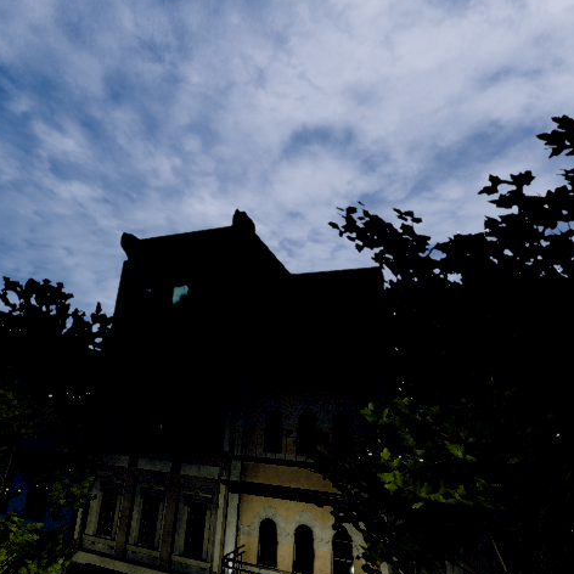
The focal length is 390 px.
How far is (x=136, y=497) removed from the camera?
37.9 feet

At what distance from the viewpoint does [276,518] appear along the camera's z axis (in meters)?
10.1

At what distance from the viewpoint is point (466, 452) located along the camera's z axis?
15.0 ft

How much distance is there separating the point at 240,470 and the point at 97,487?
5.21 meters

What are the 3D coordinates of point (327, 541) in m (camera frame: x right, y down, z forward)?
(0.98, 6.36, 9.59)

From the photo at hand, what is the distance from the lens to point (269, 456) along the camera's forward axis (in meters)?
10.7

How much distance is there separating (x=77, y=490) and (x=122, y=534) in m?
2.34

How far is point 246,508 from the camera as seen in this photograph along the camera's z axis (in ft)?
34.4

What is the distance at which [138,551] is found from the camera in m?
10.9

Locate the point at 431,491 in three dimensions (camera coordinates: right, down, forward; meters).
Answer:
(1.83, 2.64, 5.07)

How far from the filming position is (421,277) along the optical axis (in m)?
4.43

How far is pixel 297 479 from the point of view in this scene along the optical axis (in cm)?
1034

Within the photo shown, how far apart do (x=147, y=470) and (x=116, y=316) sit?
5552mm

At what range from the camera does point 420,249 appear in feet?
13.6

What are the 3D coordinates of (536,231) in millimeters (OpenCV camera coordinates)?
(1926, -421, 3190)

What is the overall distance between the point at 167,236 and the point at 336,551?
11096 millimetres
